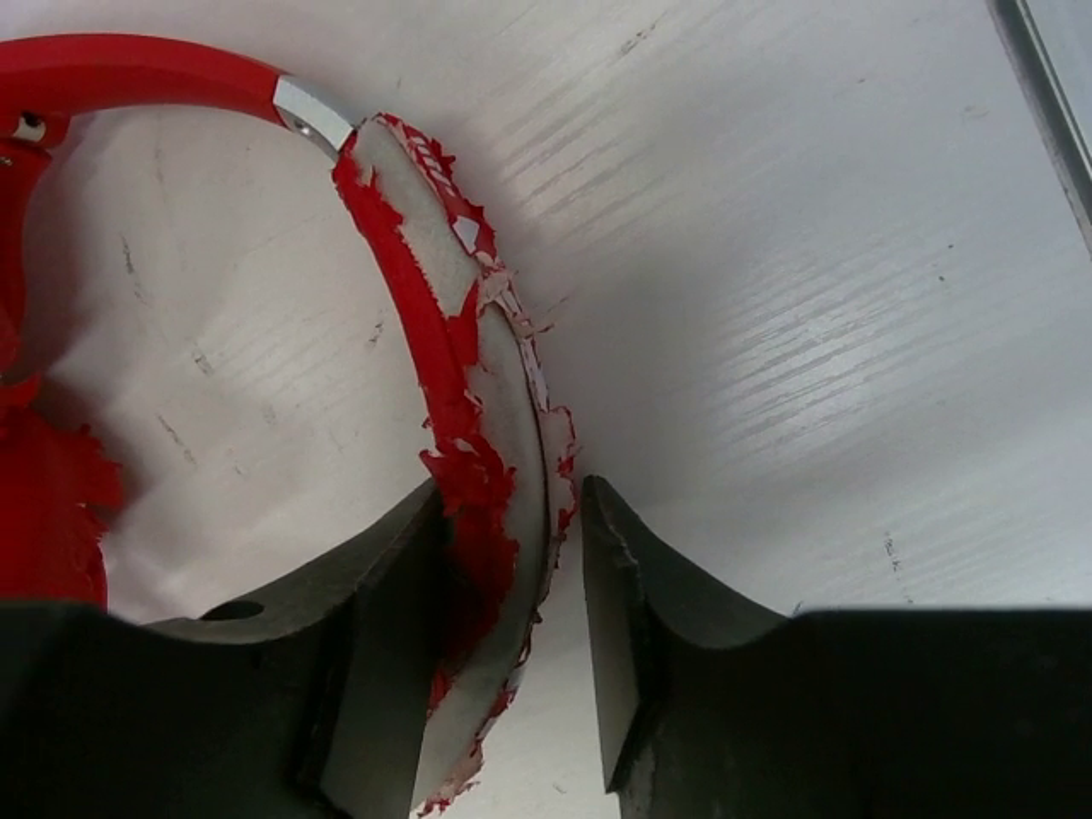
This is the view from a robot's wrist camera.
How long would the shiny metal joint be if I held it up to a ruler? 0.016 meters
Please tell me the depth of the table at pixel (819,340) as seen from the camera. 0.131 meters
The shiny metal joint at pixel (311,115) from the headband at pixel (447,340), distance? 0.048 meters
